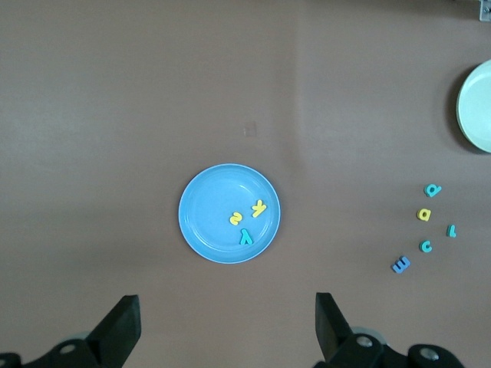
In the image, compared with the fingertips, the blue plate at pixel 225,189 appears higher.
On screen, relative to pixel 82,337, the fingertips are higher.
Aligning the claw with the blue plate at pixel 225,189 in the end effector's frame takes 35 mm to the left and 20 mm up.
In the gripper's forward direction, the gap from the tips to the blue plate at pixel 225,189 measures 435 mm.
